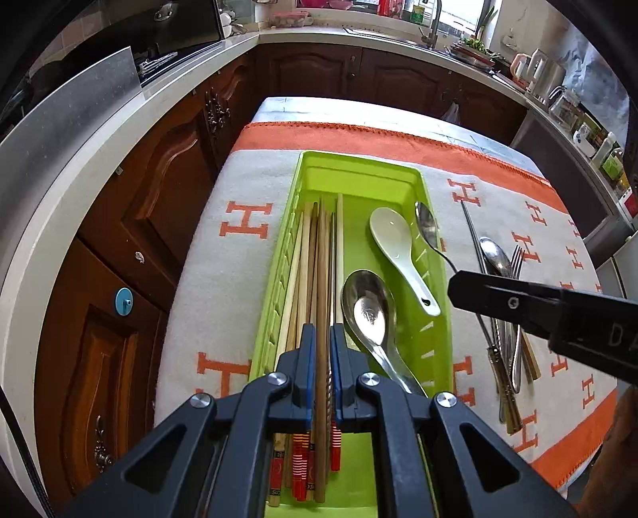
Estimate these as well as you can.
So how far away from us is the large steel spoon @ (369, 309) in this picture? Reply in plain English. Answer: Measured from the camera, the large steel spoon @ (369, 309) is 17.8 centimetres away.
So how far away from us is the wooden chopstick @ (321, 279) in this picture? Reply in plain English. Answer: Measured from the camera, the wooden chopstick @ (321, 279) is 18.8 centimetres away.
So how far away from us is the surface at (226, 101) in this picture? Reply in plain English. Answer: Measured from the camera, the surface at (226, 101) is 47.1 centimetres away.
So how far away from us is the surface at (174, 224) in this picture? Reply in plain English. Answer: Measured from the camera, the surface at (174, 224) is 36.8 centimetres away.
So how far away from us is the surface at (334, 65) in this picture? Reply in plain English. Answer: Measured from the camera, the surface at (334, 65) is 61.3 centimetres away.
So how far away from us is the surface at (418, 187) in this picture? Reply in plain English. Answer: Measured from the camera, the surface at (418, 187) is 20.9 centimetres away.
